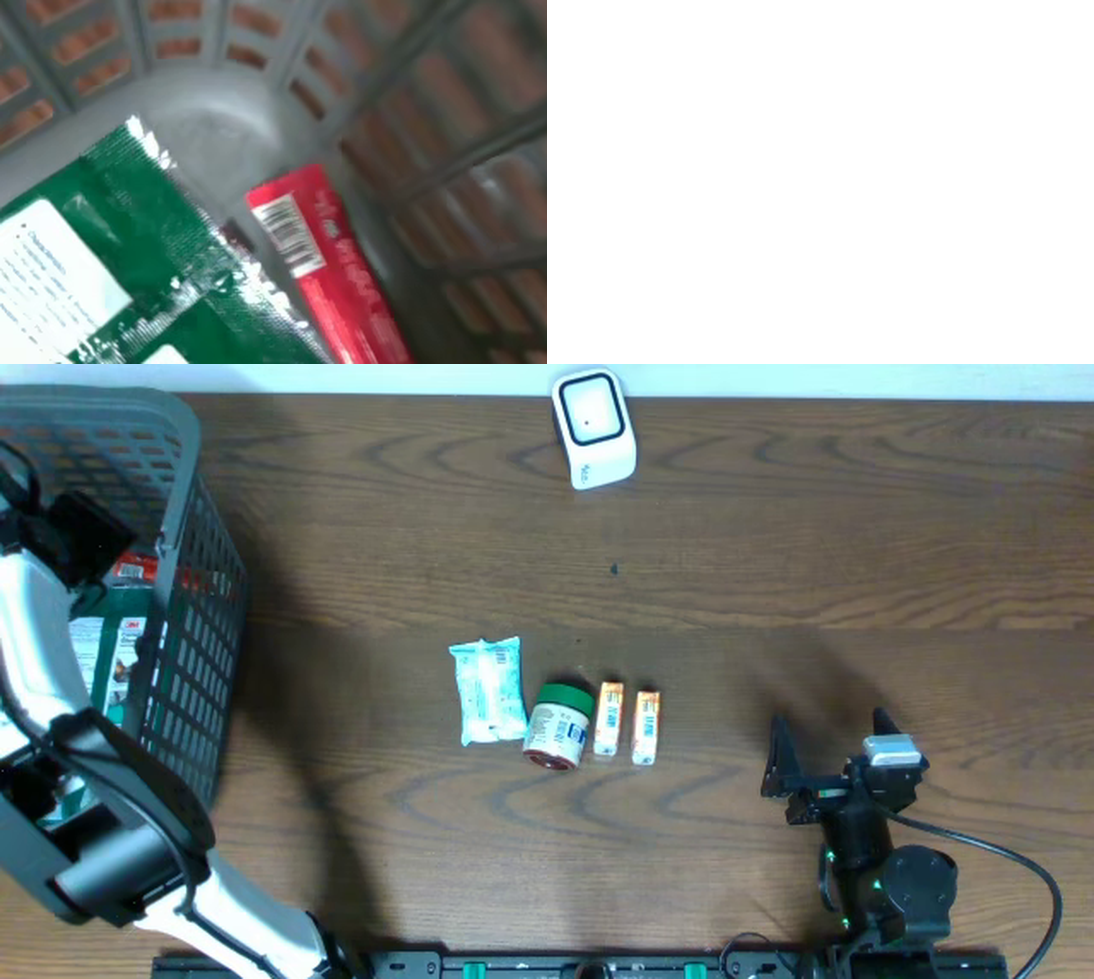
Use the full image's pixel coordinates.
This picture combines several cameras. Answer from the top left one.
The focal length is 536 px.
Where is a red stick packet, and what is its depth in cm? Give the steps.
Position in the image: (350, 339)
Opposite edges: (338, 361), (398, 329)
Size in the image = sqrt((398 - 338)**2 + (361 - 329)**2) = 68 px
Real size ~ 2.9 cm
Distance = focal length * real size / size in the image = 536 * 2.9 / 68 = 22.9 cm
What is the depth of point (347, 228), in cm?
23.1
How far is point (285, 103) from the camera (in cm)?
22.8
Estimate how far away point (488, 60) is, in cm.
14.0
